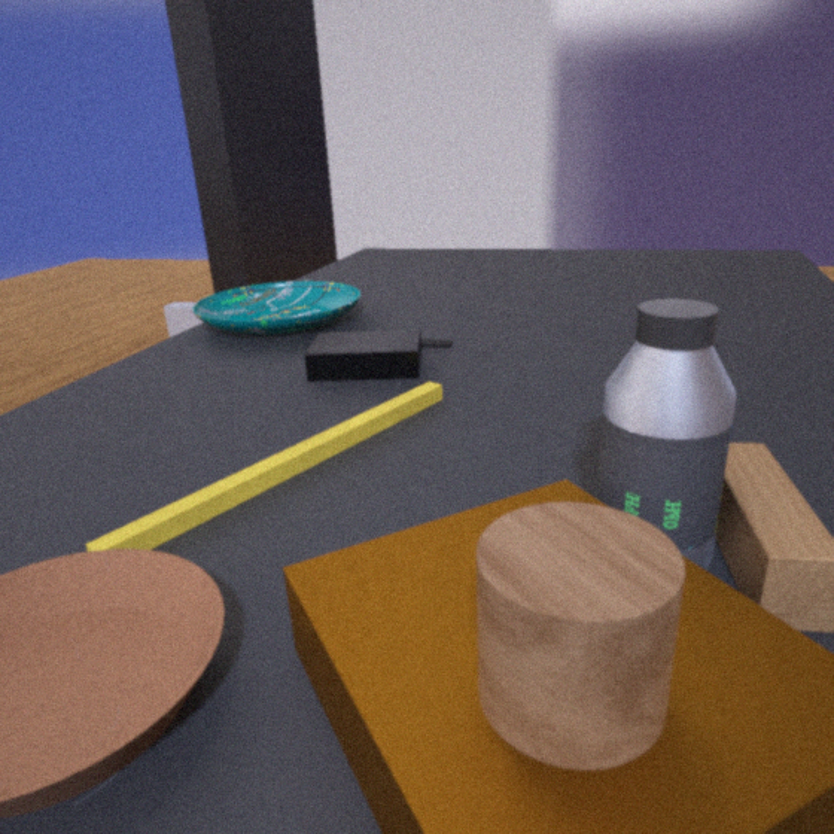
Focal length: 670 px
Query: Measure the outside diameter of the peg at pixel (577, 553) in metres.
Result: ~0.050 meters
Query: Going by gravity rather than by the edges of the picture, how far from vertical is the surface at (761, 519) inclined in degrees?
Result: ~89 degrees
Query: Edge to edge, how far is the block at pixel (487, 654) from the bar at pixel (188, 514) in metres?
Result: ~0.111 meters
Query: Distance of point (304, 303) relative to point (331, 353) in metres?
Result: ~0.262 meters
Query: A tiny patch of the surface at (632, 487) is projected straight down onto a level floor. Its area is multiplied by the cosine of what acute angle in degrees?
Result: ~90 degrees
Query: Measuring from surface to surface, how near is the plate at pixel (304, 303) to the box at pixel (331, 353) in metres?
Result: ~0.061 meters
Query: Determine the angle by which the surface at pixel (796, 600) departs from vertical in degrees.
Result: ~0 degrees
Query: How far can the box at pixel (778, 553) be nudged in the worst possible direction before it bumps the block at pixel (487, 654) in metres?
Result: ~0.032 meters
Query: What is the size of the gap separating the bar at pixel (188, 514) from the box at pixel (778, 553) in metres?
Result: ~0.196 meters
